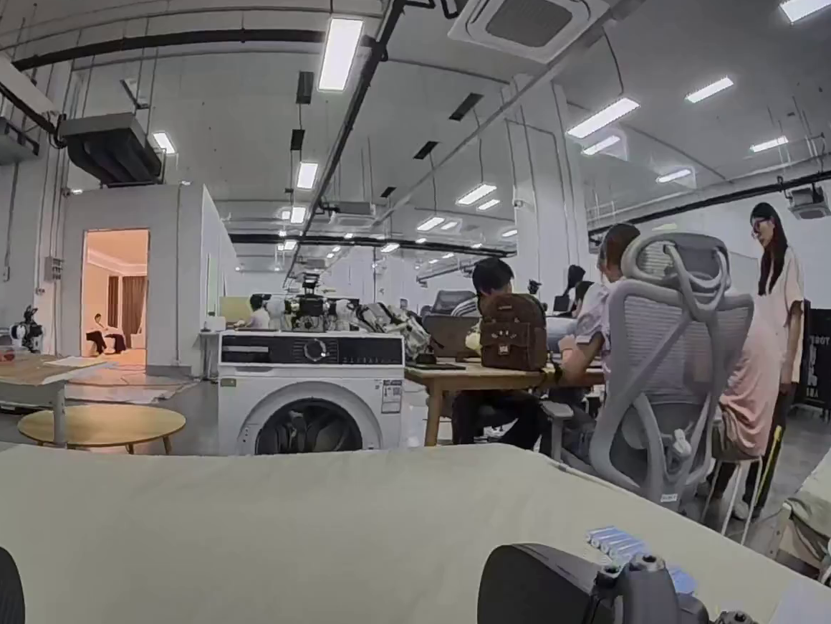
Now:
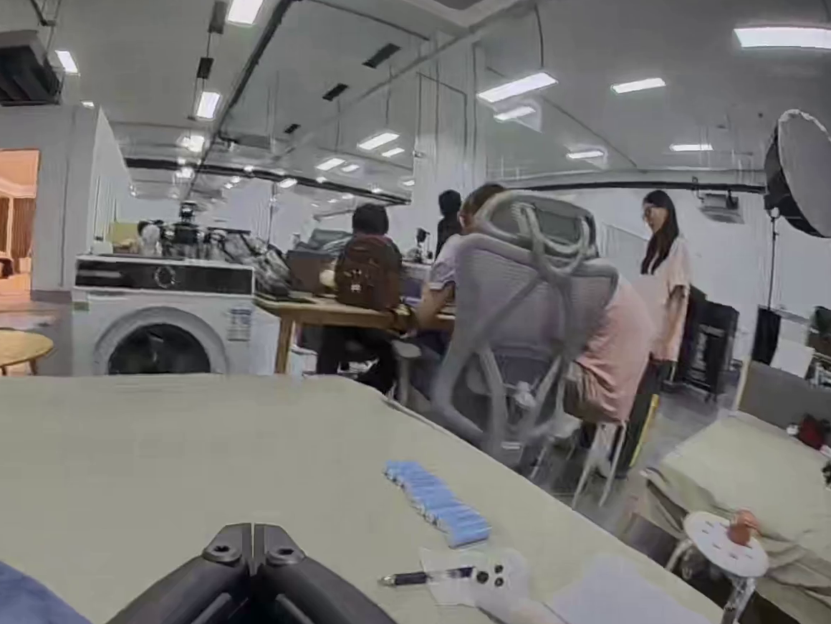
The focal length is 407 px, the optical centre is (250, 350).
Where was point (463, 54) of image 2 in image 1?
[544, 92]
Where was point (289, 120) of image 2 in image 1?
[385, 183]
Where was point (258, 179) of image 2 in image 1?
[359, 246]
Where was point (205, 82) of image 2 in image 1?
[300, 154]
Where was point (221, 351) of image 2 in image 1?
[374, 424]
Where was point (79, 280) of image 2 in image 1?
[225, 355]
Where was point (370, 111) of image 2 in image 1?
[463, 165]
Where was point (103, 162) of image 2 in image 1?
[210, 238]
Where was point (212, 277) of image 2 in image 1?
[362, 348]
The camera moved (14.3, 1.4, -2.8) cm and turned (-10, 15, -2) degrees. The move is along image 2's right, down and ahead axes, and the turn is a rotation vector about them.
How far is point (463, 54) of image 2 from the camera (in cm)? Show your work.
Same point in image 1: (544, 92)
Lens distortion: too large to triangulate
Depth by eye ≈ 508.2 cm
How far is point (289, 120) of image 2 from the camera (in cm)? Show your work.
Same point in image 1: (385, 183)
Lens distortion: too large to triangulate
Depth by eye ≈ 764.3 cm
